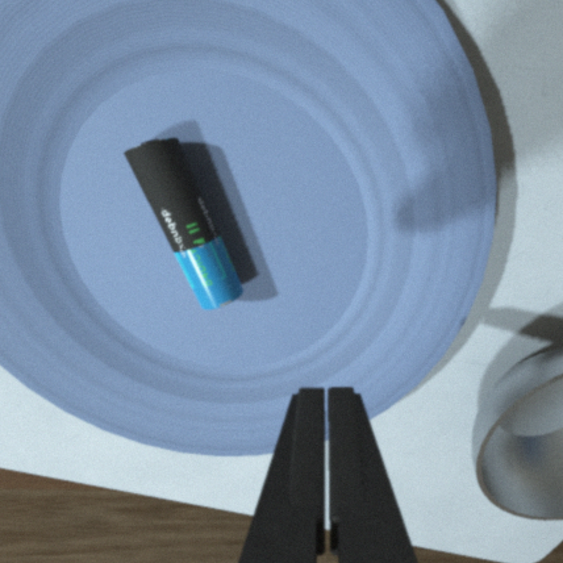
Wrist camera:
[request] Along the approach axis, how far is the plate seen at (282, 158) ahead of the jaws, in millimetres? A rough figure will do. Just the number.
[reply] 84
[request] If we only count the gripper's forward direction, how far is the battery from the fingertips, in millimetres? A rough figure will do. Just the number.
[reply] 63
[request] What is the separation between the fingertips and the spot at pixel (387, 149), in millimetres? A rough figure will do. Just the number.
[reply] 105
